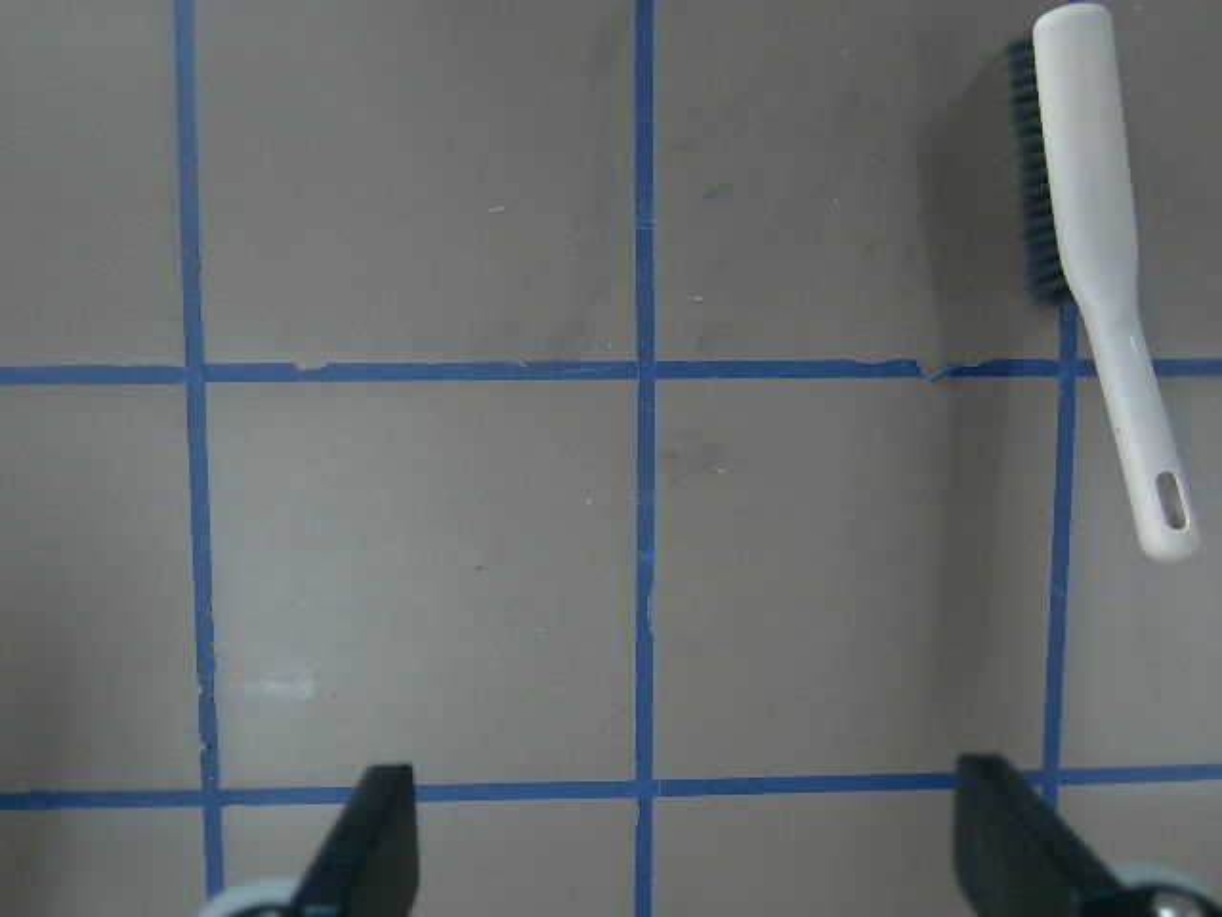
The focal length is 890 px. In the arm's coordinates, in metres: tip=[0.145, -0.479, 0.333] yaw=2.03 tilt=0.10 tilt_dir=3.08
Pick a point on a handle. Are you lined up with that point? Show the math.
Handle: at (1165, 516)
Spot straight below the gripper: (613, 554)
Error right in the image ~ 0.260 m
Error up in the image ~ 0.020 m
Image right, in the arm's axes = (cos(yaw), sin(yaw)) = (cos(2.03), sin(2.03)) = (-0.443, 0.896)
Image up, in the arm's axes = (-sin(yaw), cos(yaw)) = (-0.896, -0.443)
Move = error right * image right + error up * image up = 0.260 * (-0.443, 0.896) + 0.020 * (-0.896, -0.443) = (-0.133, 0.224) m
New position = tip + move = (0.145, -0.479) + (-0.133, 0.224) = (0.012, -0.255) m
Length of the move = sqrt((-0.133)**2 + 0.224**2) = 0.261 m
Lined up (within 0.02 m)? 0.261 >= 0.02, so no
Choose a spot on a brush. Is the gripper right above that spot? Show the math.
Brush: at (1079, 220)
Spot straight below the gripper: (613, 554)
Error right in the image ~ 0.233 m
Error up in the image ~ 0.166 m
Image right, in the arm's axes = (cos(yaw), sin(yaw)) = (cos(2.03), sin(2.03)) = (-0.443, 0.896)
Image up, in the arm's axes = (-sin(yaw), cos(yaw)) = (-0.896, -0.443)
Move = error right * image right + error up * image up = 0.233 * (-0.443, 0.896) + 0.166 * (-0.896, -0.443) = (-0.252, 0.135) m
New position = tip + move = (0.145, -0.479) + (-0.252, 0.135) = (-0.107, -0.344) m
Length of the move = sqrt((-0.252)**2 + 0.135**2) = 0.286 m
Lined up (within 0.02 m)? 0.286 >= 0.02, so no
